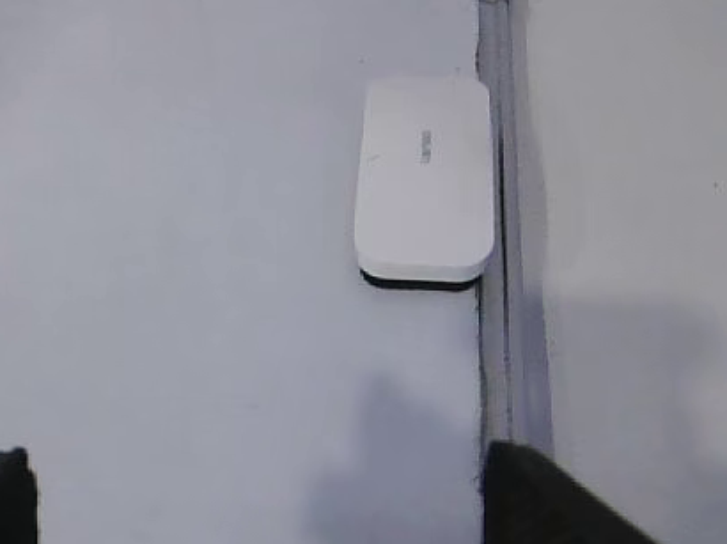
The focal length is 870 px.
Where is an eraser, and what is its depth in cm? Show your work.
Location: (424, 199)
Opposite edges: (359, 178), (493, 178)
Span in pixels = 493 − 359 = 134 px
Real span ≈ 6.3 cm
Depth = focal length × real span / span in pixels = 870 × 6.3 / 134 = 40.9 cm
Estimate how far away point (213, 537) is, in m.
0.336
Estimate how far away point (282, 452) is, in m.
0.356
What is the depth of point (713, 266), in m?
0.409
